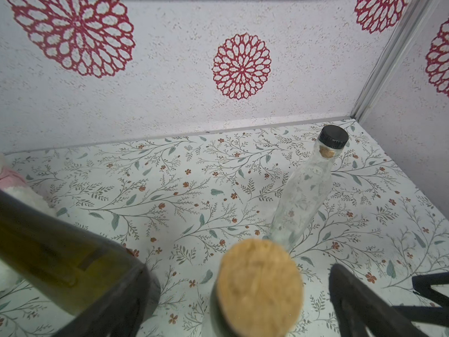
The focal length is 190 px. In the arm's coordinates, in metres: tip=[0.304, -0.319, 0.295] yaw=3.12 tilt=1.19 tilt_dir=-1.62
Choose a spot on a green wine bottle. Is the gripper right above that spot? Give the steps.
Green wine bottle: pixel (57, 248)
Spot straight below the gripper: (230, 322)
Error right in the image: about -0.150 m
Error up in the image: about 0.031 m
Image right, in the arm's axes = (cos(yaw), sin(yaw)) = (cos(3.12), sin(3.12)) = (-1.000, 0.022)
Image up, in the arm's axes = (-sin(yaw), cos(yaw)) = (-0.022, -1.000)
Move = error right * image right + error up * image up = -0.150 * (-1.000, 0.022) + 0.031 * (-0.022, -1.000) = (0.149, -0.034) m
New position = tip + move = (0.304, -0.319) + (0.149, -0.034) = (0.453, -0.353) m
Distance to move = sqrt(0.149^2 + (-0.034)^2) = 0.153 m
Lined up (within 0.02 m)? 0.153 >= 0.02, so no
